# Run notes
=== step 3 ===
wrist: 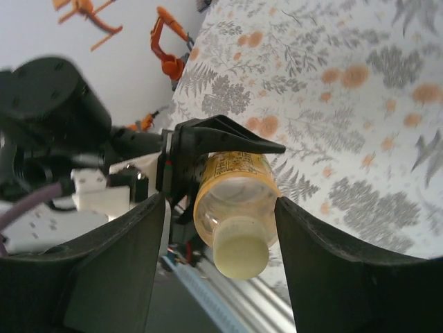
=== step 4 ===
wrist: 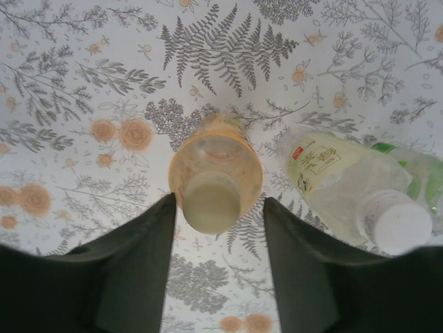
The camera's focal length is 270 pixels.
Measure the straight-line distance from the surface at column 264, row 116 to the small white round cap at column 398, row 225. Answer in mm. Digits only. 222
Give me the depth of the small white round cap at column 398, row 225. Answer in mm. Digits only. 132
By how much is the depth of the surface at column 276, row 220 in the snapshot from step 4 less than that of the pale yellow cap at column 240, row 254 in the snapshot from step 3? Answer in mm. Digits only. 25
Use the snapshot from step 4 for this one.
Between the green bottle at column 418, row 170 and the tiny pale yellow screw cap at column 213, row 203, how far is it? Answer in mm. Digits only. 233
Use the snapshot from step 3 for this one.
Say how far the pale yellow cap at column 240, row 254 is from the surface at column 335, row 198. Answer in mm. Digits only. 332
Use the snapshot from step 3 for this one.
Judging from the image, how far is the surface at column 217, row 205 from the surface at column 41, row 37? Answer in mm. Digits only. 666
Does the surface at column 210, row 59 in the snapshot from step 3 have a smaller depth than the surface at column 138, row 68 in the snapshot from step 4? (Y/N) N
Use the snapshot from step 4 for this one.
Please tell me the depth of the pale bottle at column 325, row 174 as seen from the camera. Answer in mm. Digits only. 181
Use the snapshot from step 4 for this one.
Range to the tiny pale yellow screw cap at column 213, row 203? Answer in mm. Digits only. 138
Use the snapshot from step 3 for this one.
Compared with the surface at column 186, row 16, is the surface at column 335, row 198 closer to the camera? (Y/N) Y
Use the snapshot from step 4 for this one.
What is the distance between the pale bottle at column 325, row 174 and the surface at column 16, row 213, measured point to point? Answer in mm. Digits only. 413
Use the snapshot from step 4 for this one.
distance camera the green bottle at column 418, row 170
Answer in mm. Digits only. 263
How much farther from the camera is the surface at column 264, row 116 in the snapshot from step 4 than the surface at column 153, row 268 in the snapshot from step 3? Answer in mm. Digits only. 208
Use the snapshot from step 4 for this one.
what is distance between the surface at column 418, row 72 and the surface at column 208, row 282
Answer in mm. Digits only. 379
